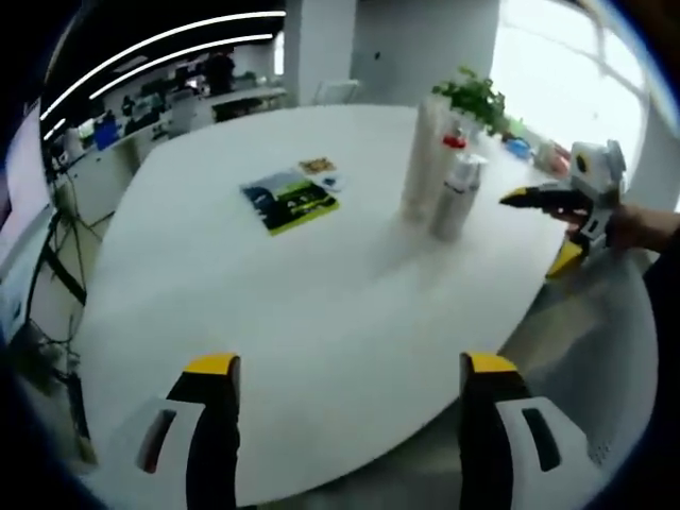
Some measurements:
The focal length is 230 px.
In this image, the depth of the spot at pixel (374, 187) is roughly 15.6 inches.
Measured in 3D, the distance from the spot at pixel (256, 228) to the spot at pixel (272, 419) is 9.5 inches.
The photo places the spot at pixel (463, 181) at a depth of 9.6 inches.
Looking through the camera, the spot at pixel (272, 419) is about 5.7 inches away.
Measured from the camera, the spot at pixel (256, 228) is 11.9 inches away.
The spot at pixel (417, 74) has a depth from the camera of 83.2 inches.
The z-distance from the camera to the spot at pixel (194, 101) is 50.0 inches.
